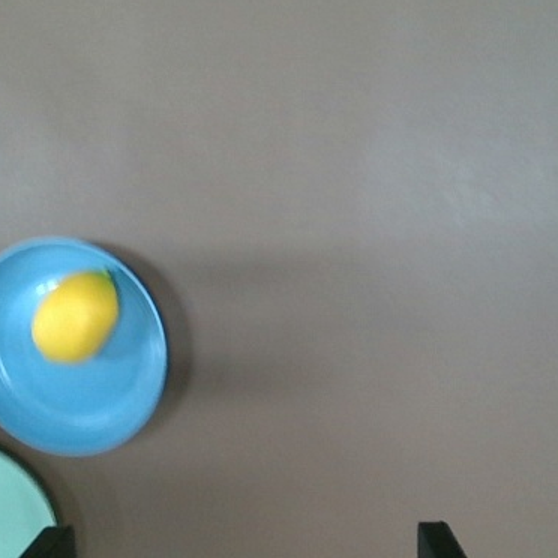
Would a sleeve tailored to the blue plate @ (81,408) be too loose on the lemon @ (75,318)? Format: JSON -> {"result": "yes"}
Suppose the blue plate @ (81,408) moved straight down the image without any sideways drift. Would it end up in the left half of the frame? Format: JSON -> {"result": "yes"}
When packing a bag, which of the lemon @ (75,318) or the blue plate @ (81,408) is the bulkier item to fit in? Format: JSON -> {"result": "the blue plate"}
